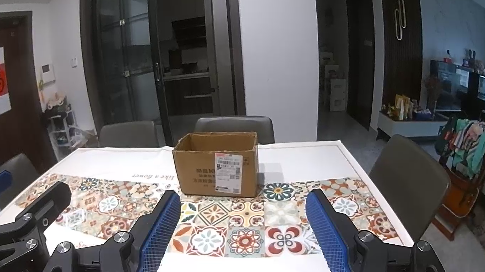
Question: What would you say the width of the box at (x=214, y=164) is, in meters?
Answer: Roughly 0.233 meters

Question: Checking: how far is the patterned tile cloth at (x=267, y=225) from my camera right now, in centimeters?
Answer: Roughly 50.6 centimeters

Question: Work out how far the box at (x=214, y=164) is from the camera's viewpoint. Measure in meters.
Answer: Roughly 0.579 meters

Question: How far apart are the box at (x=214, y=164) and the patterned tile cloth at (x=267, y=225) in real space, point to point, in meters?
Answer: Roughly 0.212 meters

